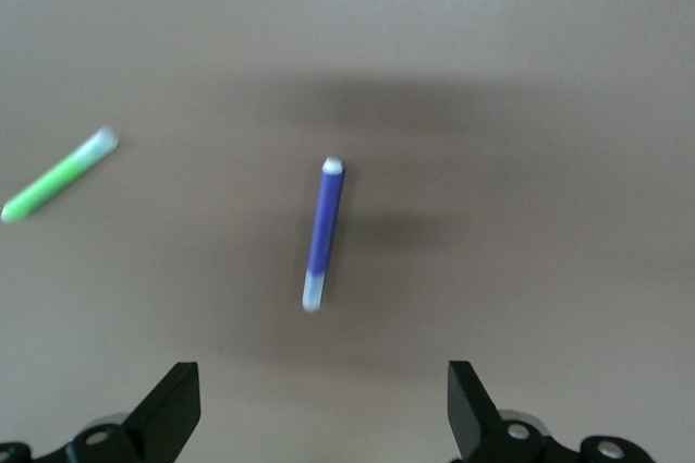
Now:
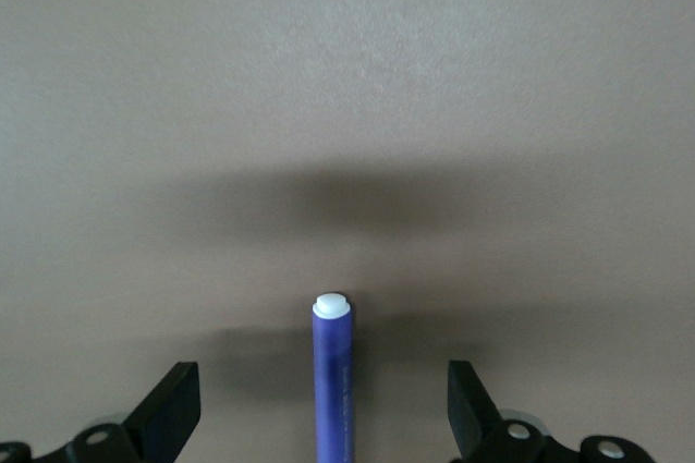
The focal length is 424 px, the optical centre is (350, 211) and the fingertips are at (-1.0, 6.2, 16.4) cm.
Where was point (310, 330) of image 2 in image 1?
[318, 184]
